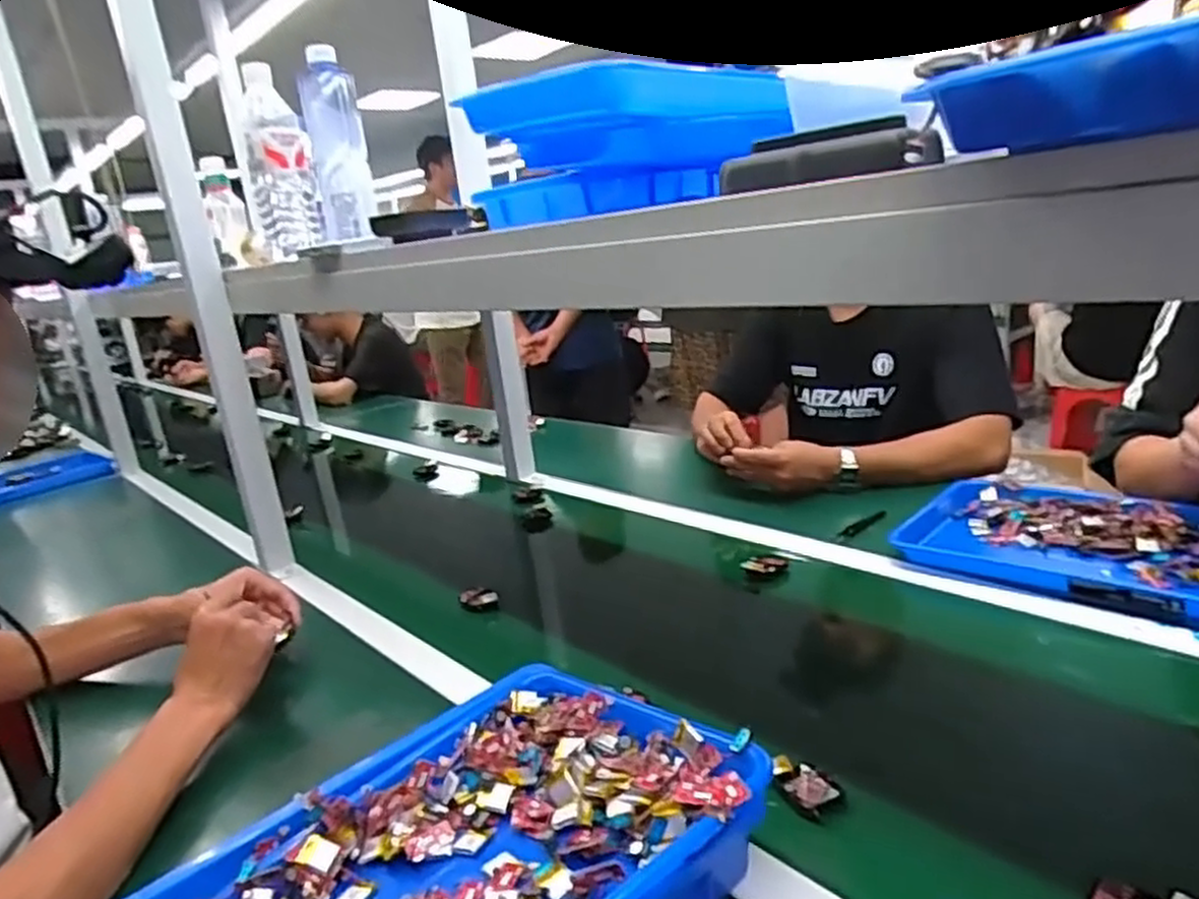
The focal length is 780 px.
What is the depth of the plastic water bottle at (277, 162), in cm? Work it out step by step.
Opposite edges: (265, 63), (294, 259)
True size ≈ 23.8 cm
Size in the image = √((294 - 265)² + (259 - 63)²) = 198 px
Distance = focal length · true size / size in the image = 780 · 23.8 / 198 = 93.8 cm
